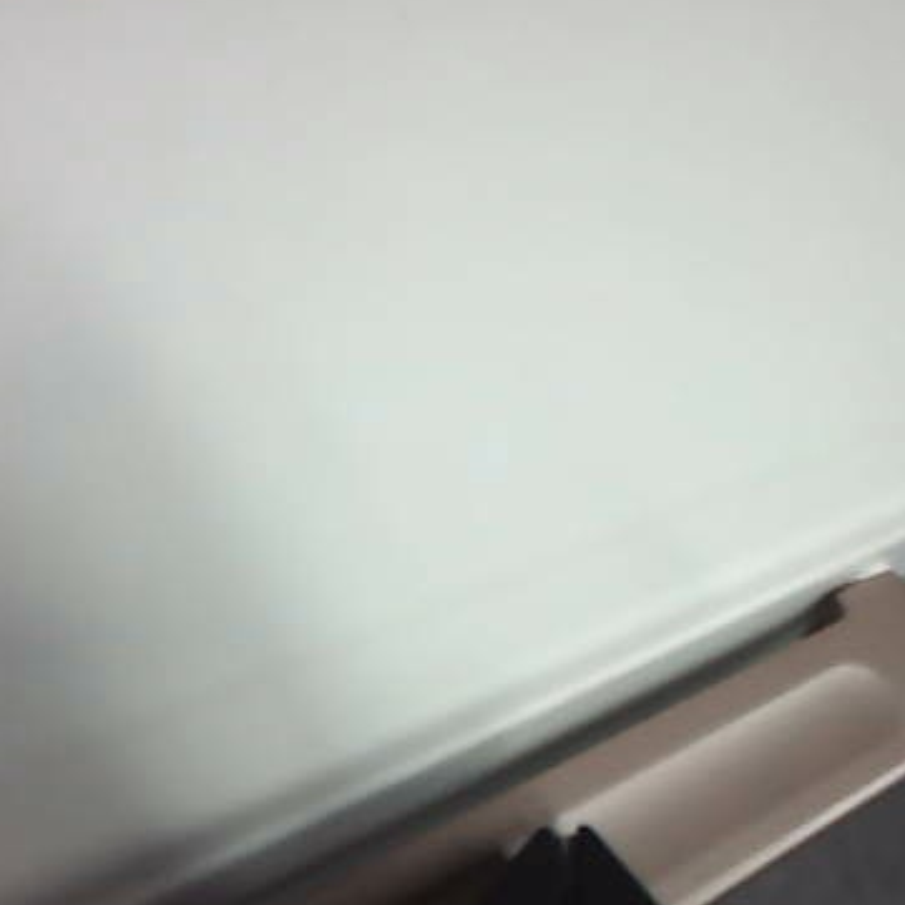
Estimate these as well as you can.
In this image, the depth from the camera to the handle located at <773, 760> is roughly 14 cm.
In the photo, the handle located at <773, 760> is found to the right of the gripper.
